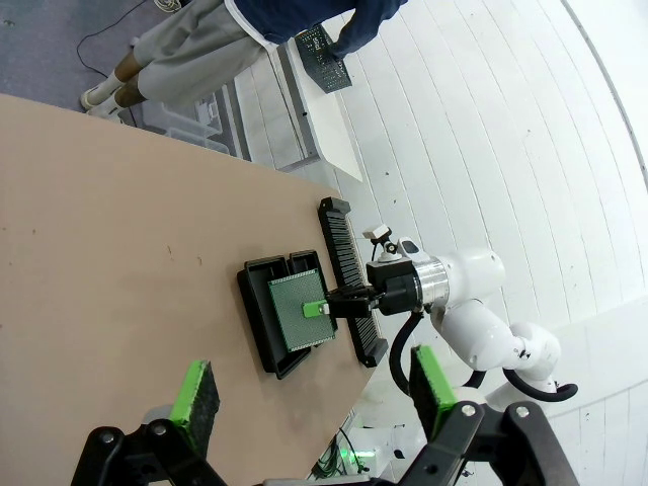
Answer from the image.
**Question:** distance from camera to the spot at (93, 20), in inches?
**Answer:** Estimated at 53.0 in.

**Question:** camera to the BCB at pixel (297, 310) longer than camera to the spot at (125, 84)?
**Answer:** Nope.

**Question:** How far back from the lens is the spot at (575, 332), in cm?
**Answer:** Looks like 167.3 cm.

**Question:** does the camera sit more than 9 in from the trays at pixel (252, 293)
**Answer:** Yep.

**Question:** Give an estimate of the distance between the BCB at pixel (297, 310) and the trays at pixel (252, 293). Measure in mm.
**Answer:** My estimate is 74 mm.

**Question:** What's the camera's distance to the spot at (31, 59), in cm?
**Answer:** Somewhere near 100.0 cm.

